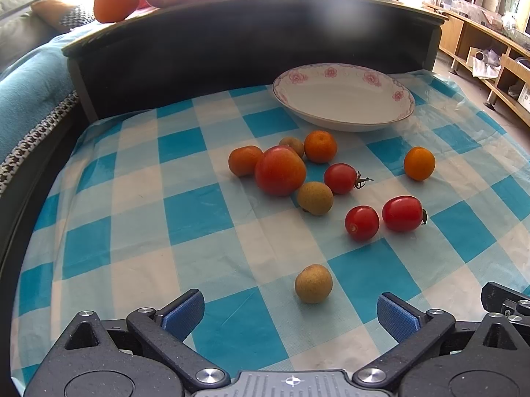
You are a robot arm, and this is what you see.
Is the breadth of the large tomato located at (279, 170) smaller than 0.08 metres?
Yep
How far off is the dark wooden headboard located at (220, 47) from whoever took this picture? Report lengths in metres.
Approx. 0.319 metres
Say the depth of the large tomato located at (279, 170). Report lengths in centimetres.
Approx. 22.0 centimetres
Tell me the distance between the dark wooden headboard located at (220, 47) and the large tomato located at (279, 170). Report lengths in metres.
Approx. 0.254 metres
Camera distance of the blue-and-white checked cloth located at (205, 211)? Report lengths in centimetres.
Approx. 23.1 centimetres
